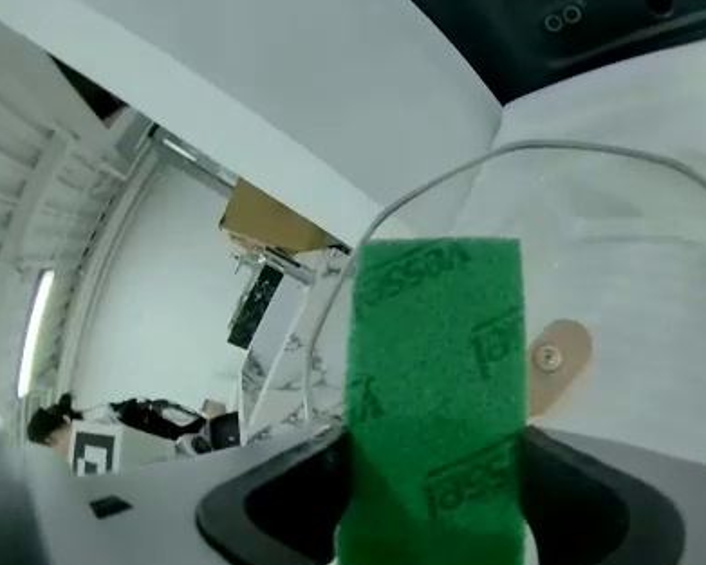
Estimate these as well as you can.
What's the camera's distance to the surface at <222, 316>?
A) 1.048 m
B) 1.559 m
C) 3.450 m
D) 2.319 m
C) 3.450 m
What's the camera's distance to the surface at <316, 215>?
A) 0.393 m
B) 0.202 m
A) 0.393 m
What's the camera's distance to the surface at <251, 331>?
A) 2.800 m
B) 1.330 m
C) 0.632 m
B) 1.330 m
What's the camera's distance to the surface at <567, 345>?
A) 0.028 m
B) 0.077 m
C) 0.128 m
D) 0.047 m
C) 0.128 m
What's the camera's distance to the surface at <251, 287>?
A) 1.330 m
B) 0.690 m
A) 1.330 m
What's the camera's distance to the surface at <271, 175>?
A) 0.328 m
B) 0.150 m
A) 0.328 m
